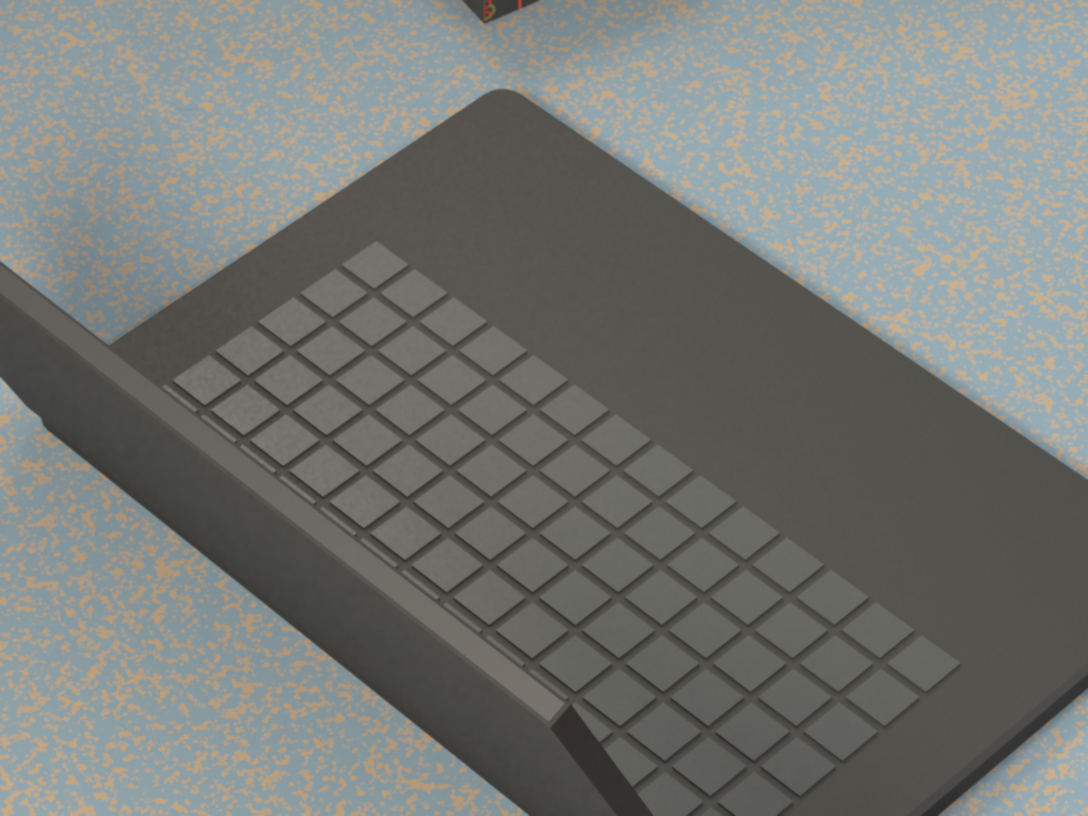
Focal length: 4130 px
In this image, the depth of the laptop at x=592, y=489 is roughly 4 feet.
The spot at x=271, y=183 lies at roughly 5 feet from the camera.
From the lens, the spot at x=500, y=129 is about 5 feet away.
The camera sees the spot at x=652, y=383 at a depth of 4 feet.
